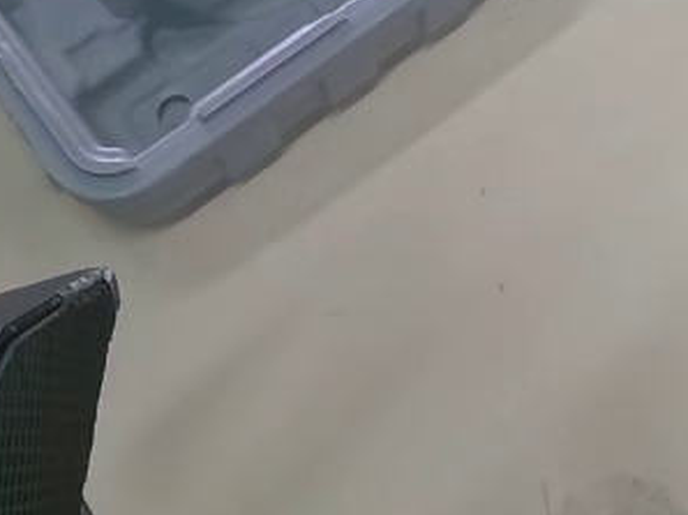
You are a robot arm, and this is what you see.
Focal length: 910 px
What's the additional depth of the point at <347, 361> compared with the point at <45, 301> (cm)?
Around 8.5 cm deeper.
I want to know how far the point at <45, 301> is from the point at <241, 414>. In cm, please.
I'd say 8.8 cm.
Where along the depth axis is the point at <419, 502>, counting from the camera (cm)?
16.0 cm from the camera.
